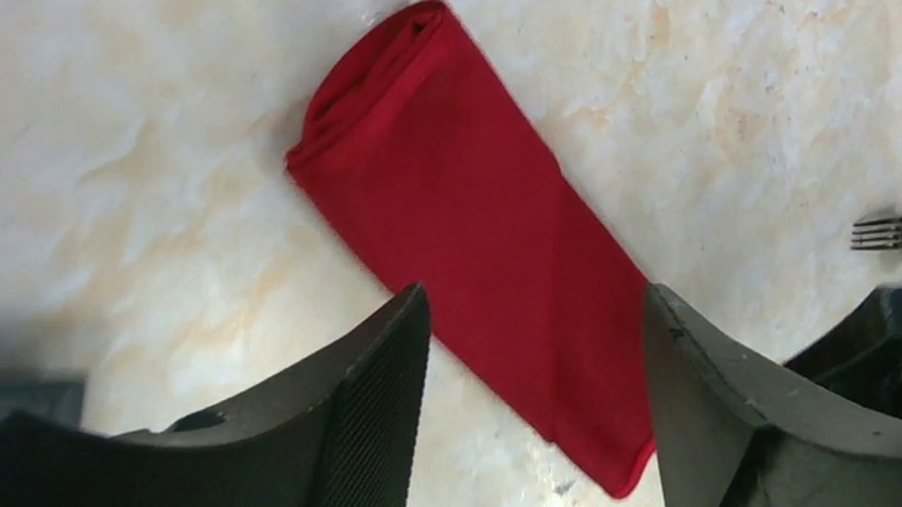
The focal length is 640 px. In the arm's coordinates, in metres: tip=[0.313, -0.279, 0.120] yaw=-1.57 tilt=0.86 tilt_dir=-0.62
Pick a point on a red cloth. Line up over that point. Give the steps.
Red cloth: at (422, 166)
Going straight down, the gripper lands at: (378, 222)
Offset right in the image ≈ 0.018 m
Offset up in the image ≈ 0.019 m
Image right, in the arm's axes = (cos(yaw), sin(yaw)) = (cos(-1.57), sin(-1.57)) = (0.001, -1.000)
Image up, in the arm's axes = (-sin(yaw), cos(yaw)) = (1.000, 0.001)
Move = offset right × image right + offset up × image up = 0.018 × (0.001, -1.000) + 0.019 × (1.000, 0.001) = (0.019, -0.018) m
Goal = tip + move = (0.313, -0.279) + (0.019, -0.018) = (0.332, -0.297) m
Distance to move = √(0.019² + (-0.018)²) = 0.026 m
Lined up already (within 0.02 m)? 0.026 ≥ 0.02, so no
